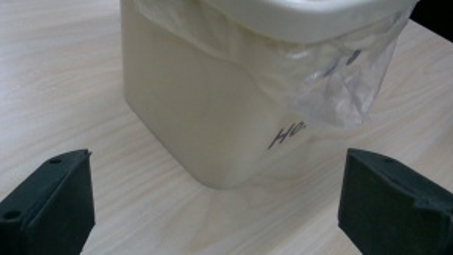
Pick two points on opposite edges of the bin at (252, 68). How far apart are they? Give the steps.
Physical size ≈ 18.7 cm
Opposite edges: (125, 72), (386, 72)
Size in the image = 386 - 125 = 261 px
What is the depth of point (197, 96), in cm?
21.0
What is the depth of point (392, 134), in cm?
33.7
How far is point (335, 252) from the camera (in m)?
0.24
